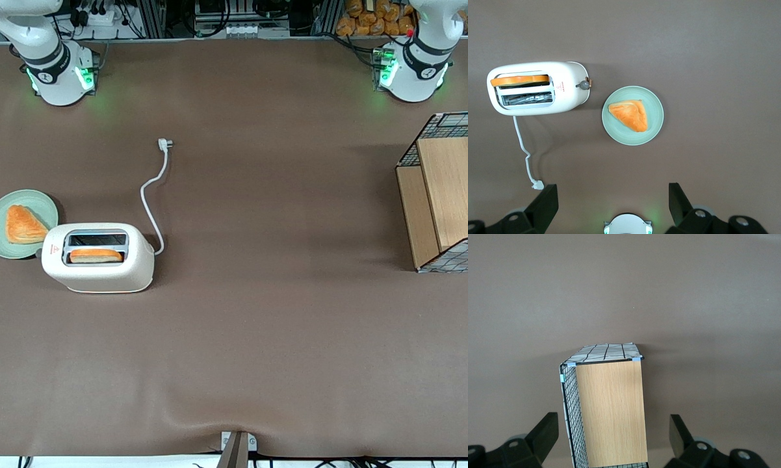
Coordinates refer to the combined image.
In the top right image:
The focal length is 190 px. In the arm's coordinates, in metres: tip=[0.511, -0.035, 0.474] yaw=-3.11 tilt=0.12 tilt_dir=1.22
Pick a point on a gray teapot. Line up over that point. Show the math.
Gray teapot: pixel (585, 83)
Where the gripper would land: (630, 98)
Gap right in the image ≈ -0.111 m
Gap up in the image ≈ 0.059 m
Image right, in the arm's axes = (cos(yaw), sin(yaw)) = (cos(-3.11), sin(-3.11)) = (-1.000, -0.032)
Image up, in the arm's axes = (-sin(yaw), cos(yaw)) = (0.032, -1.000)
Move = gap right × image right + gap up × image up = -0.111 × (-1.000, -0.032) + 0.059 × (0.032, -1.000) = (0.113, -0.055) m
New position = tip + move = (0.511, -0.035) + (0.113, -0.055) = (0.624, -0.090) m
Distance to move = √(0.113² + (-0.055)²) = 0.126 m
Lined up before the move (within 0.02 m)? 0.126 ≥ 0.02, so no
